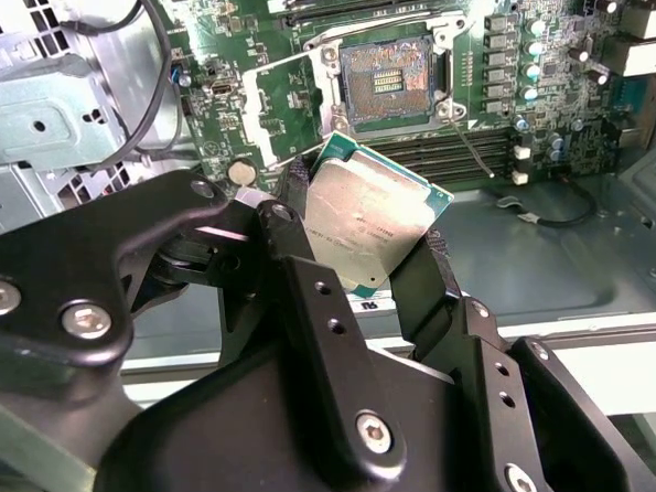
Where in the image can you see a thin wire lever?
(477,158)

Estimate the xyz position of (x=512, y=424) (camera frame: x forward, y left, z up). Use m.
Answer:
(0.081, -0.034, -0.033)

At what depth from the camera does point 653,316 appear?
206 millimetres

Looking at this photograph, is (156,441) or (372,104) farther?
(372,104)

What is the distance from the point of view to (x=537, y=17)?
0.864ft

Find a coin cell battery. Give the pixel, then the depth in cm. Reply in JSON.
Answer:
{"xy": [240, 172], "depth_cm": 32.5}

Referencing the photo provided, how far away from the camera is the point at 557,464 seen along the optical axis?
0.096 metres

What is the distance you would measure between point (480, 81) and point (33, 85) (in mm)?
260

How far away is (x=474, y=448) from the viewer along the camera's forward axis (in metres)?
0.076

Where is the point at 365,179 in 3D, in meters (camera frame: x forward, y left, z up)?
(0.139, -0.012, 0.021)

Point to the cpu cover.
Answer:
(268, 117)

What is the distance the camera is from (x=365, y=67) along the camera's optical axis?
280 mm

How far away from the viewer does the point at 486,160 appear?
1.038 feet

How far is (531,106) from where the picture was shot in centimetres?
29.5

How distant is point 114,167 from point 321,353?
0.304 m

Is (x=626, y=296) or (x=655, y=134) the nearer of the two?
(x=626, y=296)

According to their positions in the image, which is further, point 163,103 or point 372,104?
point 163,103

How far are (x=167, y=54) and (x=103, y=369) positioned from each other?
256 mm

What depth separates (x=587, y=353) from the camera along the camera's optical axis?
219mm

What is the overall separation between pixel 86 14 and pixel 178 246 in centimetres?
26.3
